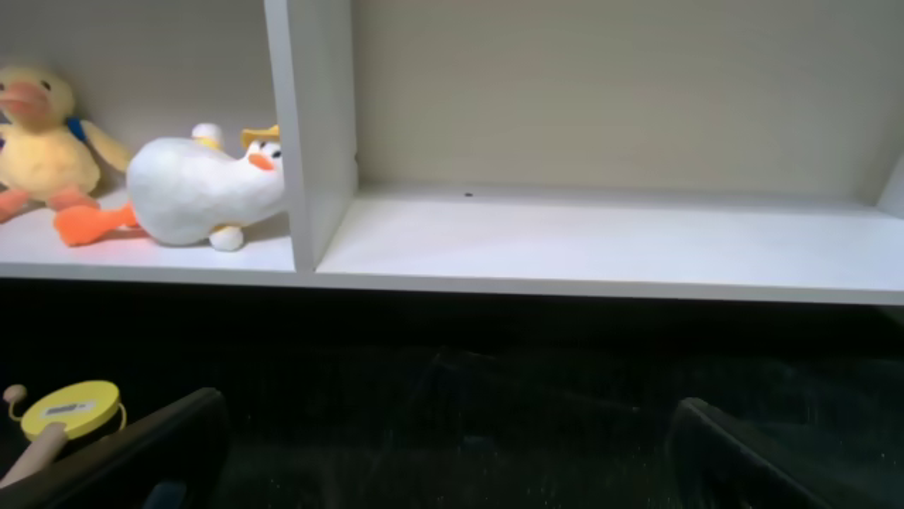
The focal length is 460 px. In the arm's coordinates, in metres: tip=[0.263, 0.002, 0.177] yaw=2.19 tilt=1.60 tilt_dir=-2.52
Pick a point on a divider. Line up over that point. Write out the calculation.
Divider: pixel (318, 127)
Where the gripper would land: below the picture
Offset right in the picture ≈ -0.097 m
Offset up in the picture ≈ 0.251 m
Picture right, in the arm's axes = (cos(yaw), sin(yaw)) = (cos(2.19), sin(2.19)) = (-0.580, 0.814)
Picture up, in the arm's axes = (-sin(yaw), cos(yaw)) = (-0.814, -0.580)
Move = offset right * picture right + offset up * picture up = -0.097 * (-0.580, 0.814) + 0.251 * (-0.814, -0.580) = (-0.148, -0.225) m
Target = tip + move = (0.263, 0.002) + (-0.148, -0.225) = (0.115, -0.223) m
Distance to move = sqrt((-0.148)^2 + (-0.225)^2) = 0.269 m
Already lined up (within 0.02 m)? 0.269 >= 0.02, so no
